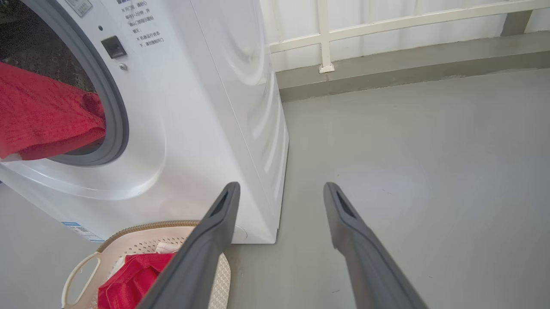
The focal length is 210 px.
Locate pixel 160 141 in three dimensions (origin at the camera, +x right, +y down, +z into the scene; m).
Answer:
(-0.172, -0.019, 0.322)

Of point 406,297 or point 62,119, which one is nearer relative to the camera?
point 406,297

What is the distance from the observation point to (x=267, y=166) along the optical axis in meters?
0.47

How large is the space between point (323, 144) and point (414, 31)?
0.80m

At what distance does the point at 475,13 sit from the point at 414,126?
2.121 ft

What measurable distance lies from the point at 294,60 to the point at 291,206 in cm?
82.6

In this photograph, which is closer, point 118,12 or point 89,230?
point 118,12

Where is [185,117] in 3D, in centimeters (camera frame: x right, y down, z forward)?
(-11.4, -4.7, 27.5)

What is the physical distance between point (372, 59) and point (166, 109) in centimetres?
107.4

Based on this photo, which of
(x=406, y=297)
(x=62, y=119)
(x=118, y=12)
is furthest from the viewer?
(x=62, y=119)

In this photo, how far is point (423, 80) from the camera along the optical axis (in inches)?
35.73

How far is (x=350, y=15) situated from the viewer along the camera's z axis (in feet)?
3.10

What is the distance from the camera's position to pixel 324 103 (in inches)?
37.88

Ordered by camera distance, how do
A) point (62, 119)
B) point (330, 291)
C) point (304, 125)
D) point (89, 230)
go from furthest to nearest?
point (304, 125) > point (89, 230) > point (330, 291) > point (62, 119)

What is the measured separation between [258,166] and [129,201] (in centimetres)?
27.5

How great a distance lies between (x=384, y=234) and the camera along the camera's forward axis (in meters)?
0.46

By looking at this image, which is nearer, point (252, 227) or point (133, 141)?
point (133, 141)

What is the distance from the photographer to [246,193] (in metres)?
0.36

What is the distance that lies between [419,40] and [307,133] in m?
0.79

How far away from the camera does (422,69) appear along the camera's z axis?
89.1 cm

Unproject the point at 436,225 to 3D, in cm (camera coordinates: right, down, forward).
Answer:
(35.0, 15.5, 44.6)

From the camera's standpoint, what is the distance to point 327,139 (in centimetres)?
76.2

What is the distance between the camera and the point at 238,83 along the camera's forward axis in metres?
0.35
